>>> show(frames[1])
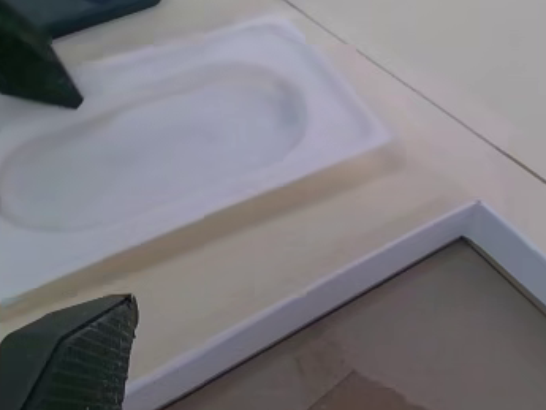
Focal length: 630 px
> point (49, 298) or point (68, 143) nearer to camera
Point (49, 298).
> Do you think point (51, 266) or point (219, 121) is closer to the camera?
Point (51, 266).
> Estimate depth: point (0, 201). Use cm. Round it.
25 centimetres.
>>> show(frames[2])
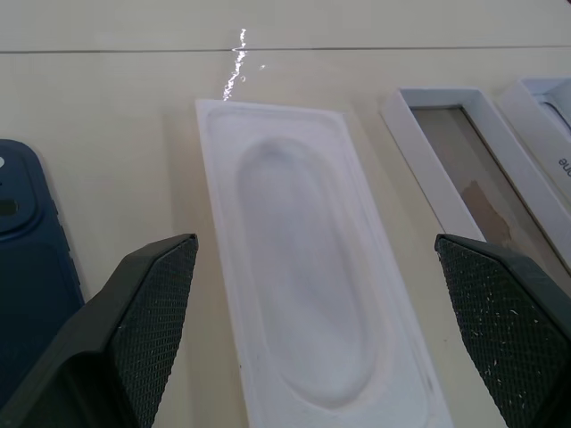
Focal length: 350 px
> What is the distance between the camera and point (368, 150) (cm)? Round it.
24 centimetres.
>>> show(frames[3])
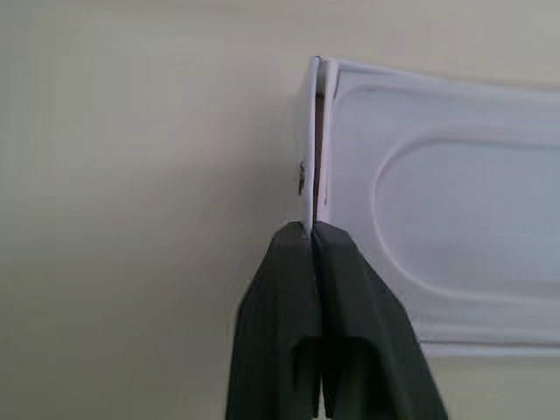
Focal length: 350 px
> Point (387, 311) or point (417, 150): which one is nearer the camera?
Point (387, 311).
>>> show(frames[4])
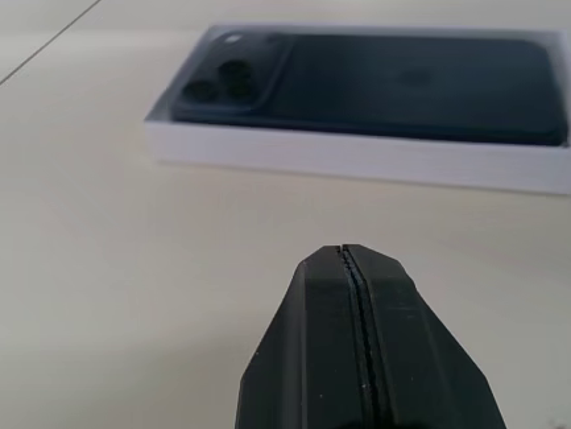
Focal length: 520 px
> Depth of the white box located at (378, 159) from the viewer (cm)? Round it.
20 centimetres.
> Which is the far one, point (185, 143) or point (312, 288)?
Point (185, 143).
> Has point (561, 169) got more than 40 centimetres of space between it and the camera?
No.
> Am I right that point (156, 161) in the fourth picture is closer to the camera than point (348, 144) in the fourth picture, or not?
No.
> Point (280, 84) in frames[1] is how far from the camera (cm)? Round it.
32 centimetres.
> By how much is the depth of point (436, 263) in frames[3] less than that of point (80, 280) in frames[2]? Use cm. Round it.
4 centimetres.
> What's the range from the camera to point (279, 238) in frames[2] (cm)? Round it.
18 centimetres.
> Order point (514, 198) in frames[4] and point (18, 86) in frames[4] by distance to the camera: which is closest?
Point (514, 198) in frames[4].
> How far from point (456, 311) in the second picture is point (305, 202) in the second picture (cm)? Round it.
12 centimetres.
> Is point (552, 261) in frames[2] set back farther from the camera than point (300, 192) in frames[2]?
Yes.
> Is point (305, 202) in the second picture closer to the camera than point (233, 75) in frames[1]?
Yes.
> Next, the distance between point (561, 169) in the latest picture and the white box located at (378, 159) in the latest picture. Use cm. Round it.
6 centimetres.
